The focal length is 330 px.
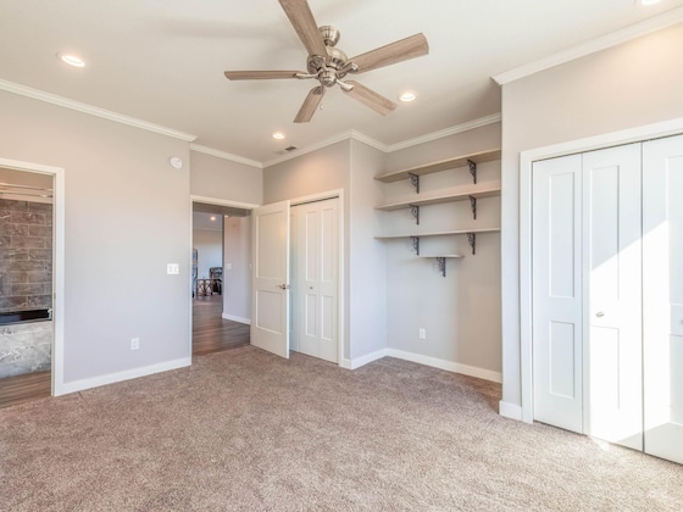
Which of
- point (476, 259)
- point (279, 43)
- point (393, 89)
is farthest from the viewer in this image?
point (476, 259)

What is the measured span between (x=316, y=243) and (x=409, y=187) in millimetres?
1363

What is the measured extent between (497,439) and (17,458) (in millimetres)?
3102

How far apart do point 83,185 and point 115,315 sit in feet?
4.25

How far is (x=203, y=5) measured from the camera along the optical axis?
1883 mm

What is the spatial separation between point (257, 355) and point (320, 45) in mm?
3636

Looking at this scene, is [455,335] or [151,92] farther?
[455,335]

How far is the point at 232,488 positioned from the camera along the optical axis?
1792mm

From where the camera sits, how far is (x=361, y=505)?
5.48 feet

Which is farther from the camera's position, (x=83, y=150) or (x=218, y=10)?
(x=83, y=150)

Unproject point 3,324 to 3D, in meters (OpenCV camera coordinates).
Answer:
(-3.67, 0.75, 3.53)

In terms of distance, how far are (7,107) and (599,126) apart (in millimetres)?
4631

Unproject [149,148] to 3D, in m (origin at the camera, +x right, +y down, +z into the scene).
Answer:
(-2.10, -1.18, 3.56)

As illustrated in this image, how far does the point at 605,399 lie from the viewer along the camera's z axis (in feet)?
7.34

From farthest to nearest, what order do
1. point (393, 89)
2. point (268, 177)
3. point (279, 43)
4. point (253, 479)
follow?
point (268, 177) → point (393, 89) → point (279, 43) → point (253, 479)

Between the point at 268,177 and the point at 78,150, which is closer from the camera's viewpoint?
the point at 78,150

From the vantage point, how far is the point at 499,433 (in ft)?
7.75

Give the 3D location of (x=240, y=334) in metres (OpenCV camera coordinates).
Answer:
(-1.68, 1.31, 5.45)

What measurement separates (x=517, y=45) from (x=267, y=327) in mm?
3999

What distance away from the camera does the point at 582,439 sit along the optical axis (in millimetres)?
2259

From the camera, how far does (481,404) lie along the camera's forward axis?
9.29 ft

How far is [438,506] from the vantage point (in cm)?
166

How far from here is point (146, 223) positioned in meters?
3.53
